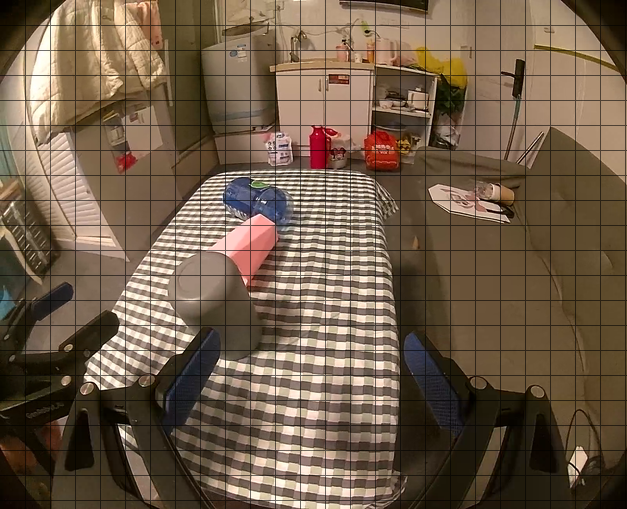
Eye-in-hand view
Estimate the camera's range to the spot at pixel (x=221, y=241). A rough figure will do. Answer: Estimated at 28cm.
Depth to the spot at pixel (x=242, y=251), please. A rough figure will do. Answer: Around 27cm.
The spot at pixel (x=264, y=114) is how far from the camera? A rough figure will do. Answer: That's 159cm.
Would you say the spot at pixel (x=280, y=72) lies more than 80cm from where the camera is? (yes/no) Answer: yes
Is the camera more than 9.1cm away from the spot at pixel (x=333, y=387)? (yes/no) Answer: yes
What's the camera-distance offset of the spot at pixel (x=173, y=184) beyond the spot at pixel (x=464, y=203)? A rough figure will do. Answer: My estimate is 58cm.
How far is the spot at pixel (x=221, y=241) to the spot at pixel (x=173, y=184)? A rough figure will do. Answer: roughly 145cm
